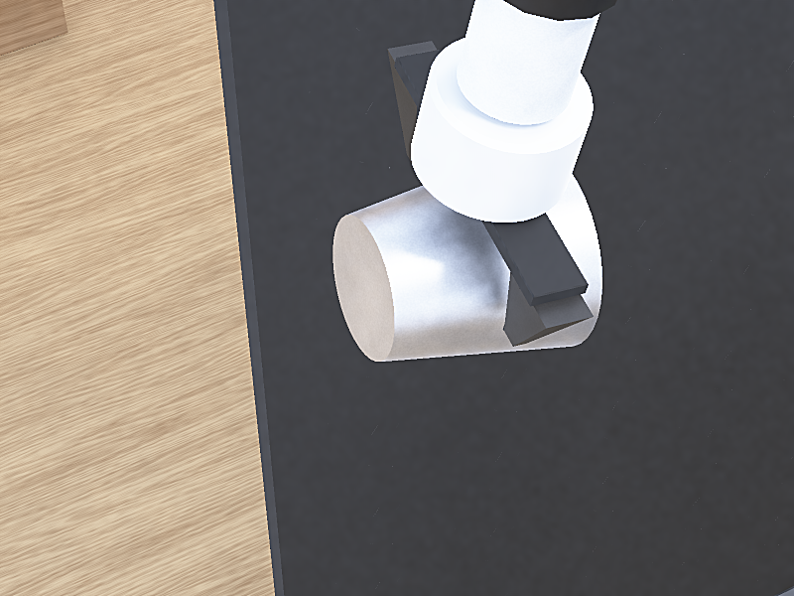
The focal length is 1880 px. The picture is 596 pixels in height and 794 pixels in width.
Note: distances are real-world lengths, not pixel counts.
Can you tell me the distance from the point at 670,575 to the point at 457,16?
0.84 m

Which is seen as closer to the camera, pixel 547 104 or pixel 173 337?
pixel 547 104

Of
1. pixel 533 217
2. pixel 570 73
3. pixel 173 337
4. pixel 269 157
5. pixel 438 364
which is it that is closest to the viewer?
pixel 570 73

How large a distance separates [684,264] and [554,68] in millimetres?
746

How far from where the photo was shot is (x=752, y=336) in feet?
4.95

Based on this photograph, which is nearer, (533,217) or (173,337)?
(533,217)

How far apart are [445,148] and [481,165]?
16 mm

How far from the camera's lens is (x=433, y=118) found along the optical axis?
682 millimetres

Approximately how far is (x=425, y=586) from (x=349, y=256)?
82.4 cm

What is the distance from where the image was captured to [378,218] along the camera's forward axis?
2.415ft

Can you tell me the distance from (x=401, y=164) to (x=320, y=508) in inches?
13.25

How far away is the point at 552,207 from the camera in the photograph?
0.71 metres

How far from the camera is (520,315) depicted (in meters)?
0.70

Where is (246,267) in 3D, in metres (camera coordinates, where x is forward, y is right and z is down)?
(1.154, -0.092, -0.019)

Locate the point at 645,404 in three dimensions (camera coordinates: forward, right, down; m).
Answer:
(1.501, 0.199, 0.085)

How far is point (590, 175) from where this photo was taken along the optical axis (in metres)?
1.24

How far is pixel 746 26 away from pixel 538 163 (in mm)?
575

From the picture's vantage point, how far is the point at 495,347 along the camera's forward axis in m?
0.76

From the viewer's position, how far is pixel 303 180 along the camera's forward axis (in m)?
1.10

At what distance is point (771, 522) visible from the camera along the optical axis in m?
1.79

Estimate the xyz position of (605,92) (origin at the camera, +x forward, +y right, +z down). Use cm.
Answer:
(118.7, 13.2, -13.0)

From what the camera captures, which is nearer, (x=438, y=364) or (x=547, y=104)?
(x=547, y=104)

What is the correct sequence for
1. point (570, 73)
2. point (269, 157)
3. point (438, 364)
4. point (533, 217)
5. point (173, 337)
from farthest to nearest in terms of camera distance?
point (173, 337), point (438, 364), point (269, 157), point (533, 217), point (570, 73)
